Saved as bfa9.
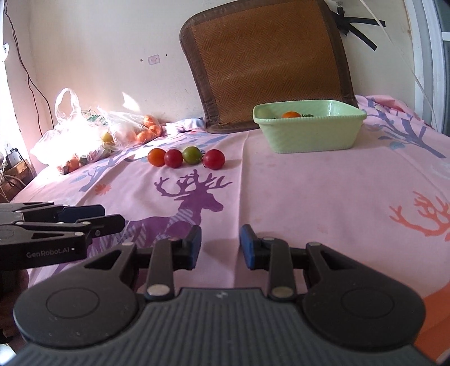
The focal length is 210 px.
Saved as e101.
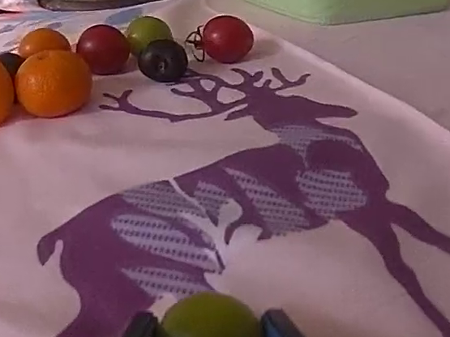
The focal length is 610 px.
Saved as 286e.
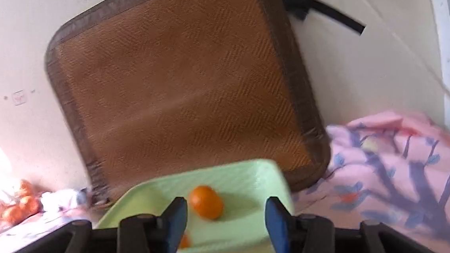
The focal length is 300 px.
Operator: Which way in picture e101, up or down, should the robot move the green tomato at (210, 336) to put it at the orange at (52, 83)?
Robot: up
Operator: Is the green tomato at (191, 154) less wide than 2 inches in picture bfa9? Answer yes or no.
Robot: yes
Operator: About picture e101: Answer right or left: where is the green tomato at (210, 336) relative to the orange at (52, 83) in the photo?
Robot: right
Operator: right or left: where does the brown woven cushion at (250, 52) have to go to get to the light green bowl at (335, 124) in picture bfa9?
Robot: right
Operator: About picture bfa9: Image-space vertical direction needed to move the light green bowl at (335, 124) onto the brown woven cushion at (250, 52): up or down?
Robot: up
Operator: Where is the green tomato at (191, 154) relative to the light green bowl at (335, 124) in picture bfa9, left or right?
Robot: left
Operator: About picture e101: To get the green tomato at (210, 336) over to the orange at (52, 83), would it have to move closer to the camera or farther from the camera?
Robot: farther
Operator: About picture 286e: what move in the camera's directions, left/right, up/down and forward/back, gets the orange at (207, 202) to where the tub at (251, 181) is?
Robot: right by 1.9 inches, up by 0.8 inches and forward by 0.3 inches
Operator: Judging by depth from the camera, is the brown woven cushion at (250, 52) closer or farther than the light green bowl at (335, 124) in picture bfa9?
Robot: farther
